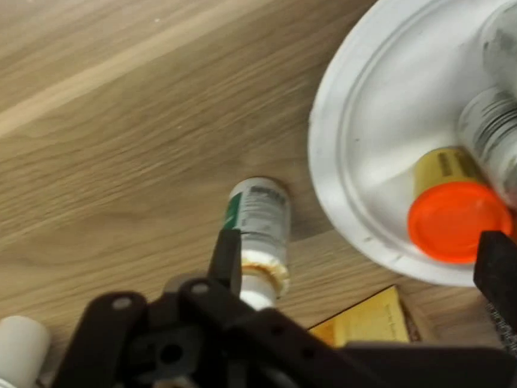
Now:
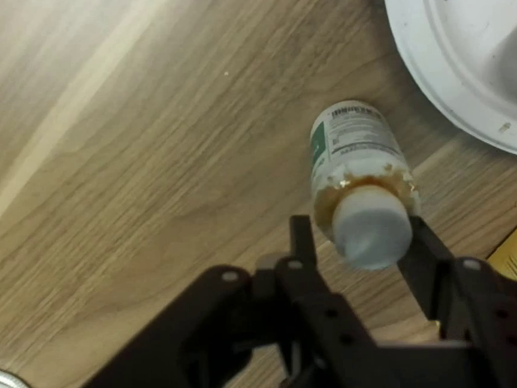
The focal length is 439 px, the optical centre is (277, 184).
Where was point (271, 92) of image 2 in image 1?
[210, 152]
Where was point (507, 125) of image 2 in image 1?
[369, 238]
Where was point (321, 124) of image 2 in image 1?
[240, 193]
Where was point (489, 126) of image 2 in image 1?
[356, 235]
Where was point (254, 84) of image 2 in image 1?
[199, 142]
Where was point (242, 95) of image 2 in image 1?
[187, 146]
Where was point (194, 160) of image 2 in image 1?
[133, 177]
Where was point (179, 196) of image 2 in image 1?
[111, 199]
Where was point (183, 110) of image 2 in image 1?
[136, 140]
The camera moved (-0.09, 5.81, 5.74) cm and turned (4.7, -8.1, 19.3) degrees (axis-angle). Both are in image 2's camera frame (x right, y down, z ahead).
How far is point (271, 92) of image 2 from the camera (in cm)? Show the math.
Match in image 1: (210, 152)
Lens distortion: small
Corrected for the turn = (210, 152) rotated by (-4.7, 8.1, -19.3) degrees = (271, 201)
Disparity in y = 201 - 92 = 109 px
Pixels from centre = 201 - 184 = 17 px
Depth = (focal length * move down - pixels from centre * move ahead) / disparity = (439 * 5.81 - 17 * 5.74) / 109 = (2550.59 - 97.58) / 109 = 2453.01 / 109 = 22.5 cm
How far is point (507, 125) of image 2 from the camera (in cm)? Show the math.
Match in image 1: (369, 238)
Lens distortion: small
Corrected for the turn = (369, 238) rotated by (-4.7, 8.1, -19.3) degrees = (456, 231)
Disparity in y = 231 - 125 = 106 px
Pixels from centre = 231 - 184 = 47 px
Depth = (focal length * move down - pixels from centre * move ahead) / disparity = (439 * 5.81 - 47 * 5.74) / 106 = (2550.59 - 269.78) / 106 = 2280.81 / 106 = 21.5 cm
